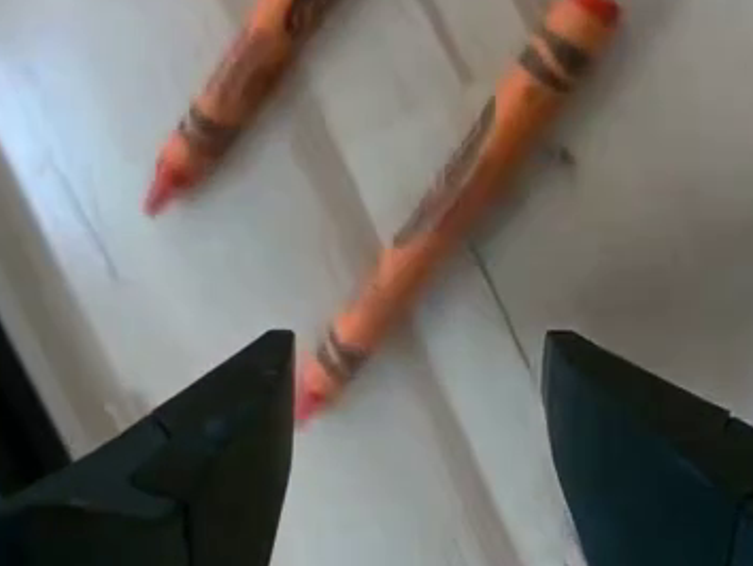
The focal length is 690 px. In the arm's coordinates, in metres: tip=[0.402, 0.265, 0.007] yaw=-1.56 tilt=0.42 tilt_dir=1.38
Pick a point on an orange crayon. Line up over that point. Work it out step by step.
Orange crayon: pixel (452, 198)
Where the gripper would land: (443, 347)
Error right in the picture ≈ 0.002 m
Error up in the picture ≈ 0.027 m
Picture right, in the arm's axes = (cos(yaw), sin(yaw)) = (cos(-1.56), sin(-1.56)) = (0.011, -1.000)
Picture up, in the arm's axes = (-sin(yaw), cos(yaw)) = (1.000, 0.011)
Move = error right * picture right + error up * picture up = 0.002 * (0.011, -1.000) + 0.027 * (1.000, 0.011) = (0.027, -0.002) m
New position = tip + move = (0.402, 0.265) + (0.027, -0.002) = (0.429, 0.263) m
Distance to move = sqrt(0.027^2 + (-0.002)^2) = 0.027 m
Lined up before the move (within 0.02 m)? 0.027 >= 0.02, so no
